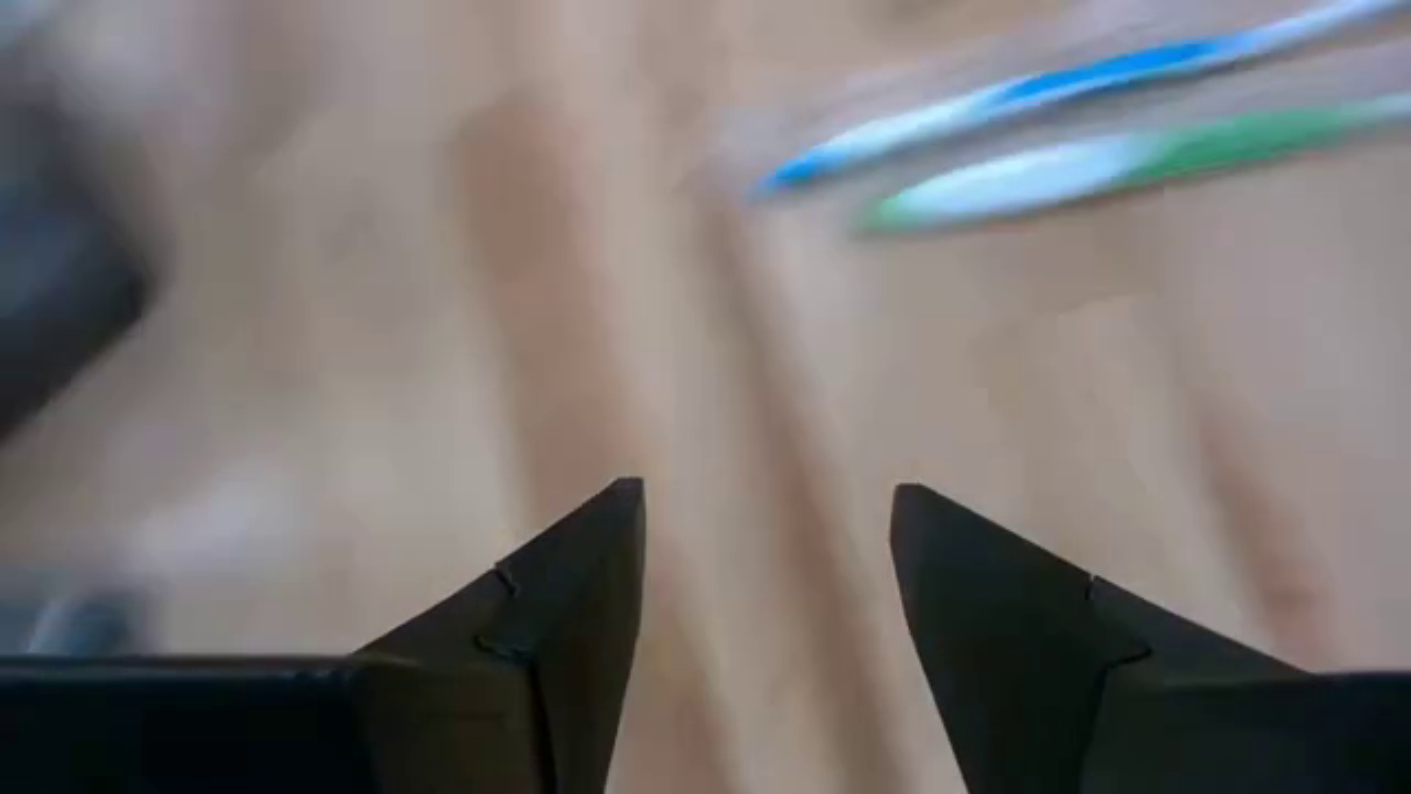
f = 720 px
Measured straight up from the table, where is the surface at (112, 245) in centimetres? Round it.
~2 centimeters.
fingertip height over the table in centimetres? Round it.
~9 centimeters.
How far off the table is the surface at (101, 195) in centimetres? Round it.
~2 centimeters.
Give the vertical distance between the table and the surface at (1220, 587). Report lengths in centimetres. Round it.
~0 centimeters.
